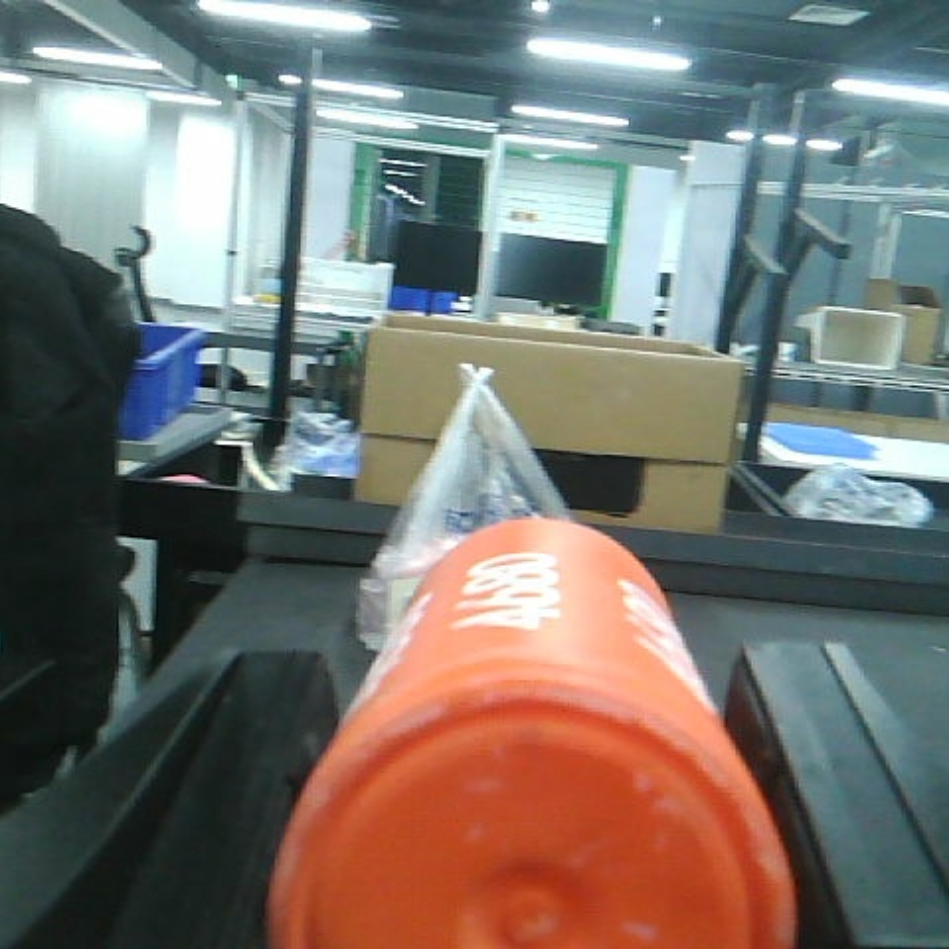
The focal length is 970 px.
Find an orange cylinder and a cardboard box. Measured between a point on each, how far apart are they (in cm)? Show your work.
Orange cylinder: pixel (530, 781), depth ≈ 8.1 cm
Cardboard box: pixel (653, 404), depth ≈ 110.4 cm
Difference in the image plane ≈ 16.9 cm
Depth difference = 110.4 - 8.1 = 102.3 cm
Distance = √(difference in the image plane² + depth difference²) = √(16.9² + 102.3²) = 103.7 cm
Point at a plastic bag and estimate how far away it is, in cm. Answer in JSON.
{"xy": [835, 493], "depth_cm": 181.3}
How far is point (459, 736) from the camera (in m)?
0.08
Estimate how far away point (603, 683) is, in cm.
8.4
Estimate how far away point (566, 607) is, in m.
0.10
